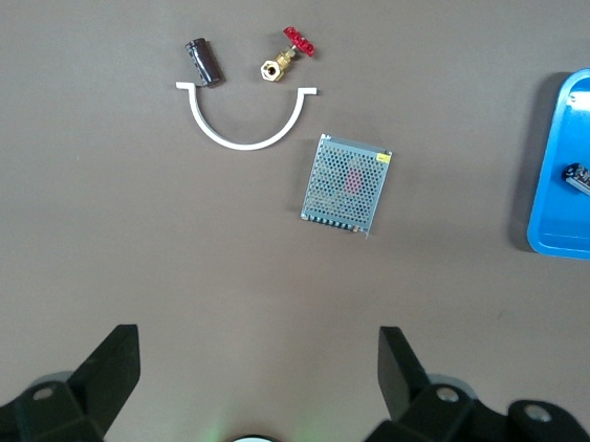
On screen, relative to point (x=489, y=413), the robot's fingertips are higher.
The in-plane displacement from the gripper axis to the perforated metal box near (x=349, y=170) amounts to 10cm to the right and 6cm up.
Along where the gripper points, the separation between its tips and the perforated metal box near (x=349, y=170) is 42cm.
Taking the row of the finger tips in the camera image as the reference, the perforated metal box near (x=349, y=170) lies above it.
